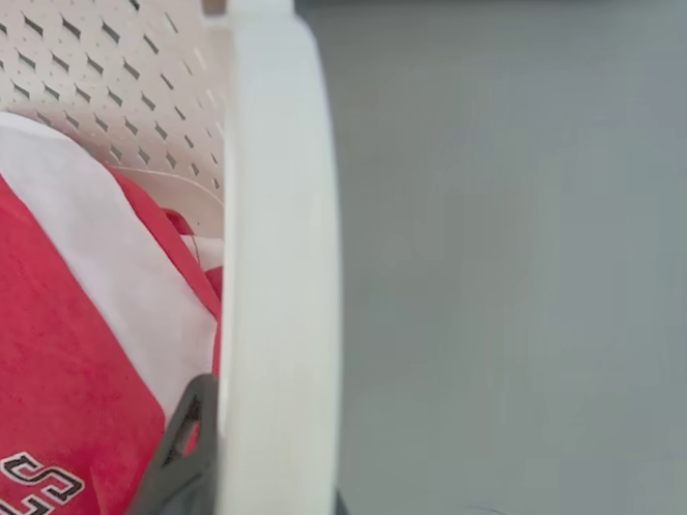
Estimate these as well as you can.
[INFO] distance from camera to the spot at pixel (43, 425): 114 mm.
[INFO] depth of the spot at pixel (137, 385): 124 mm.
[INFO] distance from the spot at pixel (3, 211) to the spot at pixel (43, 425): 58 mm.
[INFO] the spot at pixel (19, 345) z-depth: 116 mm.
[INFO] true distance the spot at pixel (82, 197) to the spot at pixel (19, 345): 45 mm.
